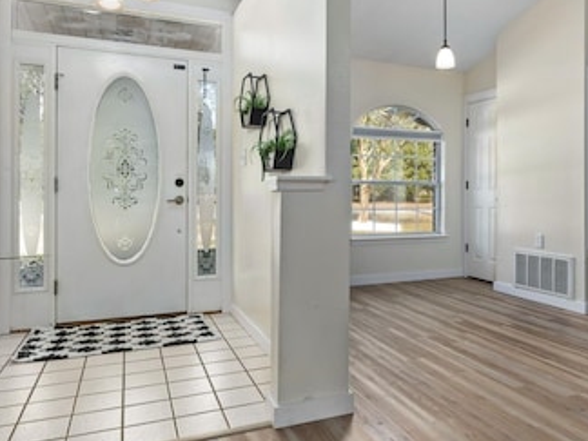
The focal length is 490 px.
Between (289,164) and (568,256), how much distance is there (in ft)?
9.33

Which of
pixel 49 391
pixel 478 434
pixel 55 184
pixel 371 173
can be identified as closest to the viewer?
pixel 478 434

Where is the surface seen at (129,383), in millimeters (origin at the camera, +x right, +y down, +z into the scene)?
(-851, 845, 2766)

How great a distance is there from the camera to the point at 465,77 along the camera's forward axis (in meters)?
5.56

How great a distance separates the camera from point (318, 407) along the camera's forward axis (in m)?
2.32

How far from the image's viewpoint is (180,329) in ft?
12.3

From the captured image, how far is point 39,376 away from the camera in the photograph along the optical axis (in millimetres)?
2902

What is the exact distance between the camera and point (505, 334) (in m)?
3.48

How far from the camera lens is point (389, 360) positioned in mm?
3038

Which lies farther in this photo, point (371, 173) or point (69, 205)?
point (371, 173)

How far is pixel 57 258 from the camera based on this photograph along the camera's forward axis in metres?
3.81

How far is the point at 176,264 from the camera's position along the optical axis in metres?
4.09

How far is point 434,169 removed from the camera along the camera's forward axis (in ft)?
18.4

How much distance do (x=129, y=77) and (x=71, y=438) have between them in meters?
2.65

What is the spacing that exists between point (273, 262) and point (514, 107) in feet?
11.5

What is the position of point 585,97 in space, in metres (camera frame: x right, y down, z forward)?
(2.46, -1.04, 3.86)

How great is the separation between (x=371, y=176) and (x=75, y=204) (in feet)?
9.72

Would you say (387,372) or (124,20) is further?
(124,20)

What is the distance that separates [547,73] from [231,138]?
115 inches

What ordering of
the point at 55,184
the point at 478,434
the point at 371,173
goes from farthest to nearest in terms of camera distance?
the point at 371,173
the point at 55,184
the point at 478,434

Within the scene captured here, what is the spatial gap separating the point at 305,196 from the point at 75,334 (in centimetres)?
228

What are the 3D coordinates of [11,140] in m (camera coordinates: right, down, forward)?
(-2.00, -0.59, 3.65)

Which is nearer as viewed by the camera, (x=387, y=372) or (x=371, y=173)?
(x=387, y=372)
